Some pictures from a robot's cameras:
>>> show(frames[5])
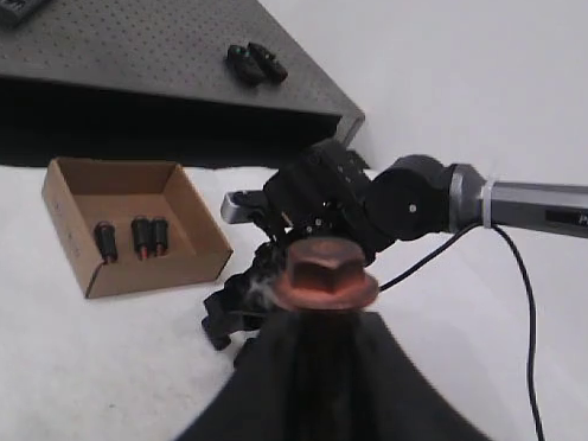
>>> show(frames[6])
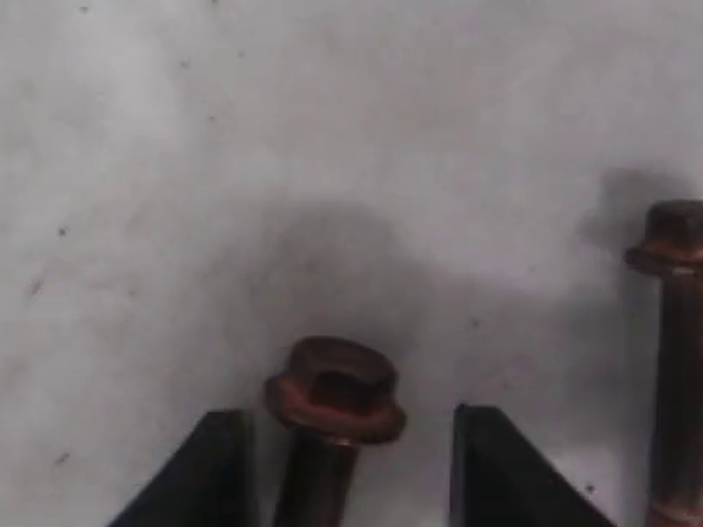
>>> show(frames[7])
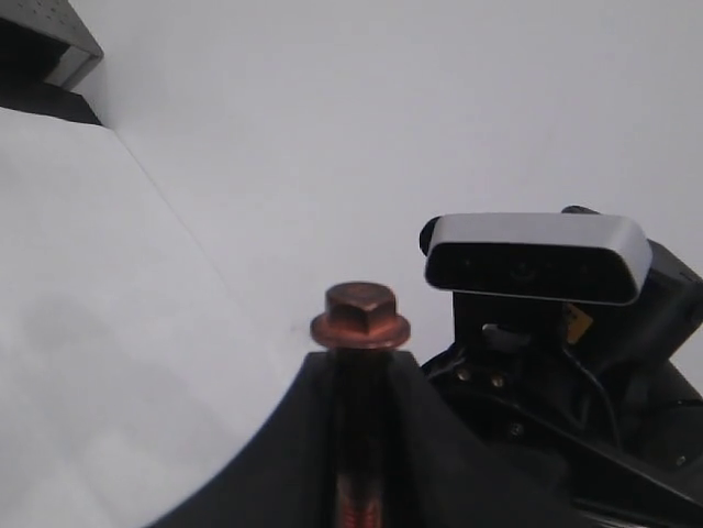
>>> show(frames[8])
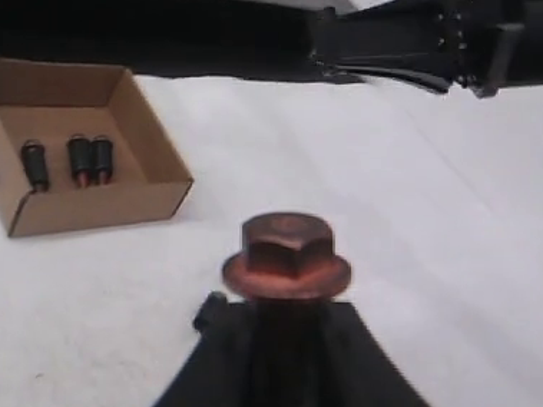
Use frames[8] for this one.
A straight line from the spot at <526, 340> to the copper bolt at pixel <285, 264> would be 28.4 inches long.
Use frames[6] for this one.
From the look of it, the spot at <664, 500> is 5.1 inches from the camera.
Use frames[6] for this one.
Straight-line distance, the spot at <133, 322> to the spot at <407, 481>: 1.9 inches.
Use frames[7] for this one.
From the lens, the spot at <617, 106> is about 24.2 inches away.
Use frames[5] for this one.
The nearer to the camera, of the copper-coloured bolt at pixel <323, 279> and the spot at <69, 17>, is the copper-coloured bolt at pixel <323, 279>.
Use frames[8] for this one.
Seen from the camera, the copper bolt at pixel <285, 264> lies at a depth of 4.2 inches.
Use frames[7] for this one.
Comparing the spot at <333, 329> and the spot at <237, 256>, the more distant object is the spot at <237, 256>.
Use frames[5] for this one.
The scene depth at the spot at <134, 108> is 31.5 inches.
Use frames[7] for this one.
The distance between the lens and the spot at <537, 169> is 25.8 inches.
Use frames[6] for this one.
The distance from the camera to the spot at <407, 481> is 5.3 inches.
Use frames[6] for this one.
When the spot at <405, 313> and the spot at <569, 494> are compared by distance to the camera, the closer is the spot at <569, 494>.
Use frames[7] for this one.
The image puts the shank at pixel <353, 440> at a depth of 4.3 inches.
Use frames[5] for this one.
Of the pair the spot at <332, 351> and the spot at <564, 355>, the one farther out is the spot at <564, 355>.
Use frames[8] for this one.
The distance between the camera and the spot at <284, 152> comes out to 31.5 inches.
